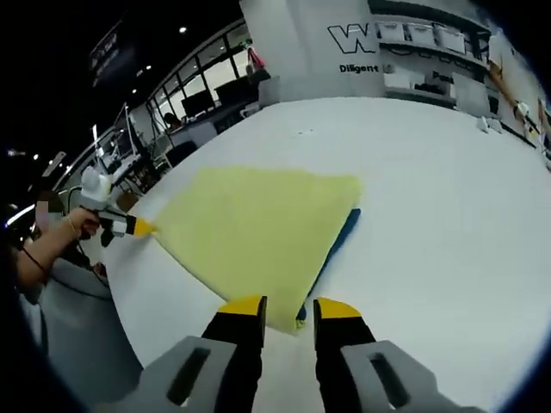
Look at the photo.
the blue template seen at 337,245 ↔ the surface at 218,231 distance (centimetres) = 14.3
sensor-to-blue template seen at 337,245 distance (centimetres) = 17.0
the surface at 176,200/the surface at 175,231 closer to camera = surface at 175,231
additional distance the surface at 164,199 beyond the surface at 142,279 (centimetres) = 13.5
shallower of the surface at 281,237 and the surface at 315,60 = surface at 281,237
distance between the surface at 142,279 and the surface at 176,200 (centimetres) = 16.5
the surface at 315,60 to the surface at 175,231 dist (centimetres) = 212.8
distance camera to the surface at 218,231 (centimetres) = 21.7
